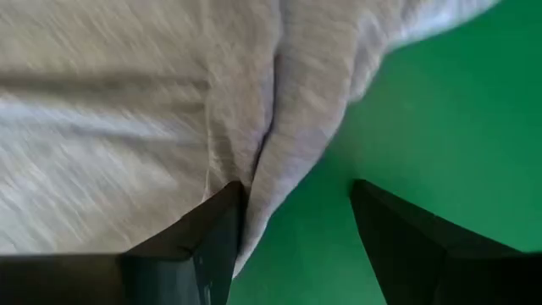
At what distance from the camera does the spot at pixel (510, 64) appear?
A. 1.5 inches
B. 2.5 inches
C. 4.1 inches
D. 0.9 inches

C.

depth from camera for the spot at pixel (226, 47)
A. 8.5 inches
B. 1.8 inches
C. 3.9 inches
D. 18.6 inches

C.

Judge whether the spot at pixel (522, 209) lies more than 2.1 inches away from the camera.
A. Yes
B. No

A.

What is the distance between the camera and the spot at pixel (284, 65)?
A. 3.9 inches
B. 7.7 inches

A.

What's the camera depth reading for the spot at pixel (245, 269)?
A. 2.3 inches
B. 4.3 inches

B.

